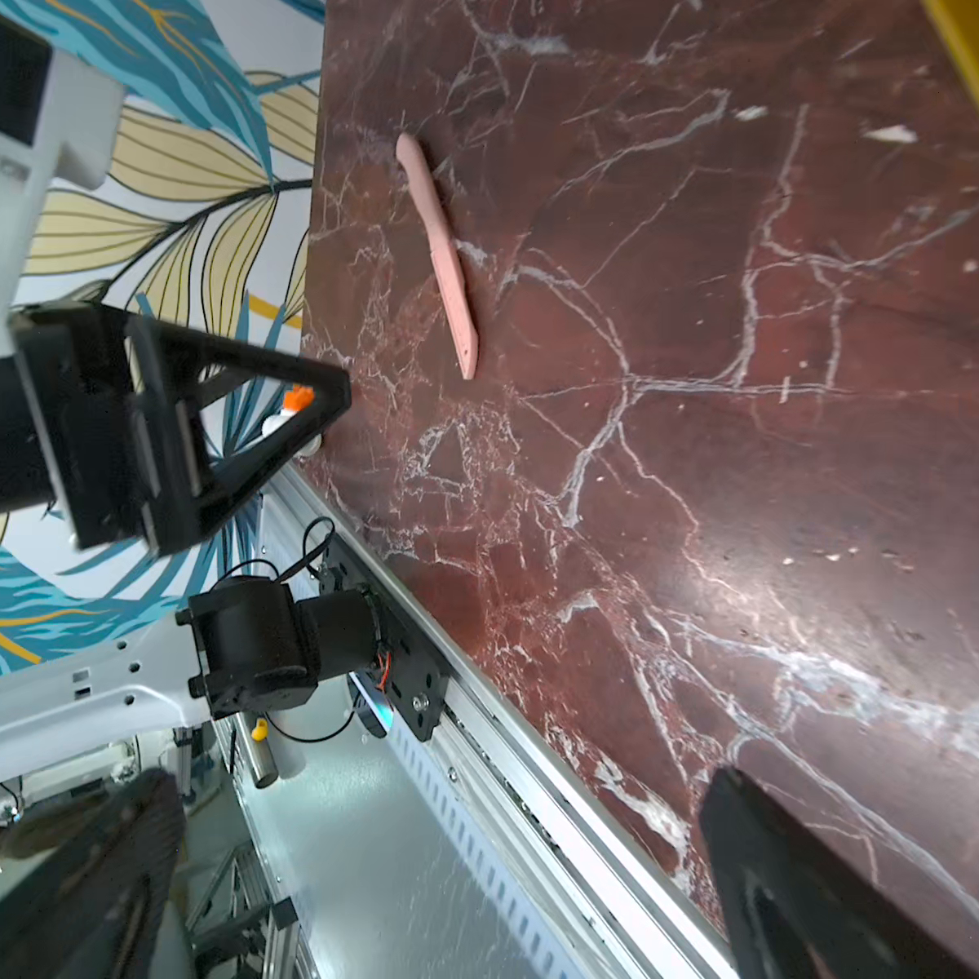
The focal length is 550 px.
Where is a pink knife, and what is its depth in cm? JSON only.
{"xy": [441, 246], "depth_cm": 35.9}
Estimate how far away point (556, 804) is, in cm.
32.2
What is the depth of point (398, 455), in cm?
43.6
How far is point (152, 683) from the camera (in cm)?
35.5
